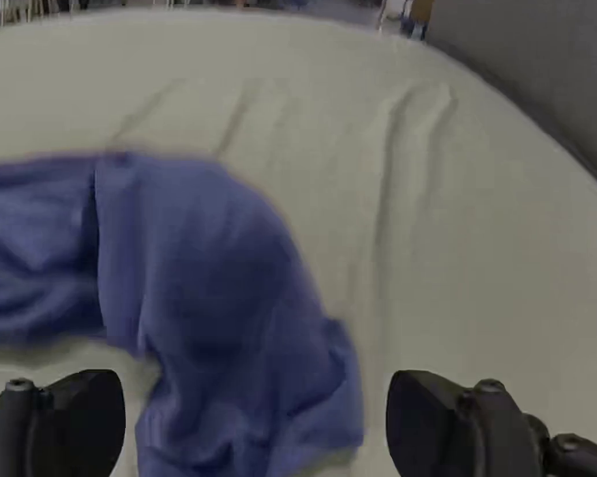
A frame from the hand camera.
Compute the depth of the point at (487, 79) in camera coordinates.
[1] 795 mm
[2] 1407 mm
1

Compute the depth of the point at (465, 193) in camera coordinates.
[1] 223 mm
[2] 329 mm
2

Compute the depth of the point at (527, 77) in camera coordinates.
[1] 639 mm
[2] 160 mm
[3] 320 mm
1

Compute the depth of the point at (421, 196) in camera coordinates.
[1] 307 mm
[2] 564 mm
1

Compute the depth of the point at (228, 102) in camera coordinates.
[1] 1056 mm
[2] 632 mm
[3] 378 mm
3

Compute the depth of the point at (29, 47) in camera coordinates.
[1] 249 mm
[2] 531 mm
2

